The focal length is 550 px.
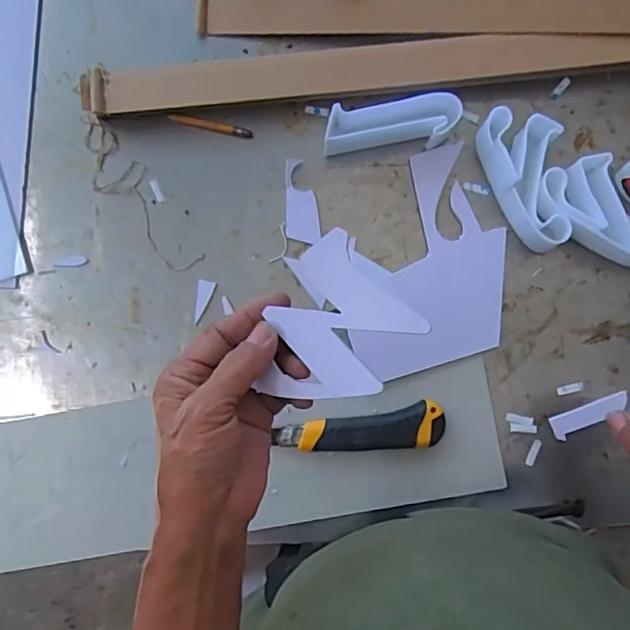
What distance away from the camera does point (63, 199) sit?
55.5 centimetres

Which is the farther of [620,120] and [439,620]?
[620,120]

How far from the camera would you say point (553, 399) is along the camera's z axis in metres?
0.524

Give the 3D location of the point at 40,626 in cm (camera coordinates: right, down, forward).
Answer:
(-58.3, 66.3, 116.1)

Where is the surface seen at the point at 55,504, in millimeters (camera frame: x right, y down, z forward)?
(-250, 182, 527)

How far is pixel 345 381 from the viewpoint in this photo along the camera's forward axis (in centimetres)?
31.2

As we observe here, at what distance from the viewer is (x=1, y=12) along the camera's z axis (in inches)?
22.41

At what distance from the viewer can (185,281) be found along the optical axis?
1.781 ft

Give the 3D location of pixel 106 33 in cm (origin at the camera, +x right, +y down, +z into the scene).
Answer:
(-21.6, -29.2, 56.7)

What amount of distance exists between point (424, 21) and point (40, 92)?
40.1cm

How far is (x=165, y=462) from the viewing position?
11.77 inches

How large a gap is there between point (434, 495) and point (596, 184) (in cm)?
32.9

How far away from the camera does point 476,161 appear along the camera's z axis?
54.5cm

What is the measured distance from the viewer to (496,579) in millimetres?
304

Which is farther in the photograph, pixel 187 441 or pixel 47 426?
pixel 47 426

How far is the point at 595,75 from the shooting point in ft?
1.810

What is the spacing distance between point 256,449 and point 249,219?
28.1cm

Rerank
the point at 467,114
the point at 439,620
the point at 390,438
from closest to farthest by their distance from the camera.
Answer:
the point at 439,620, the point at 390,438, the point at 467,114

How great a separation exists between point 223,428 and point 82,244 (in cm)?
33.9

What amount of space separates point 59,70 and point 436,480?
1.842 feet

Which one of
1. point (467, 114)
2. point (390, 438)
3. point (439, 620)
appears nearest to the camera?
point (439, 620)

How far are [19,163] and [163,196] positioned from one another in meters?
0.153

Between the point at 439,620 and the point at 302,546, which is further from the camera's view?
the point at 302,546
